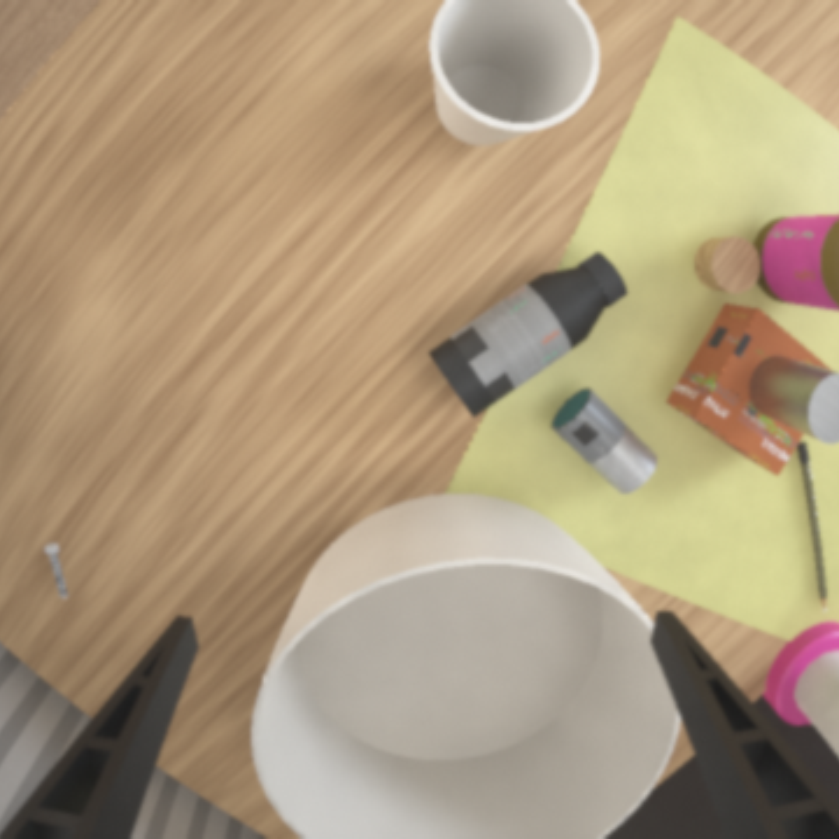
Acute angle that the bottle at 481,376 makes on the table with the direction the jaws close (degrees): 35
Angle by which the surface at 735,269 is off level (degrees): 0
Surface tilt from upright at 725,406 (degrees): 90
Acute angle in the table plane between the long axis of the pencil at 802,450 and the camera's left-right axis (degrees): 69
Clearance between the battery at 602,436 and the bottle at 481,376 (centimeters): 2.8
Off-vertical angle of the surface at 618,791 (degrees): 3
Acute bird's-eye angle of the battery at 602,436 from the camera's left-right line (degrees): 42
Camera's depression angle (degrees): 77
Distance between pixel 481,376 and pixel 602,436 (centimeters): 8.3
